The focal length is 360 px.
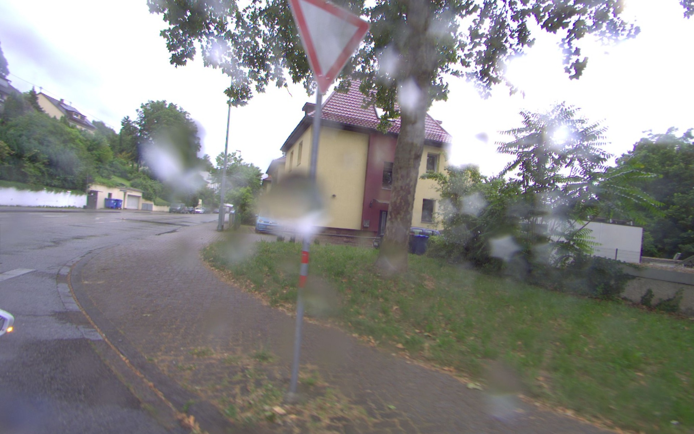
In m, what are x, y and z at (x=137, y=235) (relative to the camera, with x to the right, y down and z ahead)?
(-8.20, 0.35, 13.87)

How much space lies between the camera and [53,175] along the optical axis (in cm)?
3153

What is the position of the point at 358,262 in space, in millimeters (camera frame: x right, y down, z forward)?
(229, 809, 8404)

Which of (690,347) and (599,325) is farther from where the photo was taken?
(599,325)

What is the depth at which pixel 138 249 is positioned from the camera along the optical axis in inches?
374

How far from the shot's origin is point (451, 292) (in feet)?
22.5

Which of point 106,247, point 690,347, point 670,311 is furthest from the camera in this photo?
point 106,247

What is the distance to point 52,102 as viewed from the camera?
77062 millimetres

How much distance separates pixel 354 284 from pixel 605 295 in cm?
664

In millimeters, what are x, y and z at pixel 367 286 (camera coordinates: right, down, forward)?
(339, 1041, 6433)

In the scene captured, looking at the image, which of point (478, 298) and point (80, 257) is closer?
point (478, 298)

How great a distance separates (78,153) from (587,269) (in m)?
46.7

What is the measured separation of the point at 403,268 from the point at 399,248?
43 centimetres

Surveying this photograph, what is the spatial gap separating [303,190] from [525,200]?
14205 millimetres

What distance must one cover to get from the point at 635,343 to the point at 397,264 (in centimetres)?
399

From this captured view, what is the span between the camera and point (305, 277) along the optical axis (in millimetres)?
6932

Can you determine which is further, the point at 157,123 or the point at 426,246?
the point at 157,123

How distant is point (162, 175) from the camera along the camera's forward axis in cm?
7877

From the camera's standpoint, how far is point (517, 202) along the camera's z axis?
10531 millimetres

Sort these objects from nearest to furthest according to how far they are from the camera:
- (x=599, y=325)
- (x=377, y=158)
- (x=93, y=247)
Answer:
(x=599, y=325) < (x=93, y=247) < (x=377, y=158)

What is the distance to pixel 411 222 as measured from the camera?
24.9ft

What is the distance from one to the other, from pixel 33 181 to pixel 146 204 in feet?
110

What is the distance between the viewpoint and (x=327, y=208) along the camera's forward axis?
21.4 meters
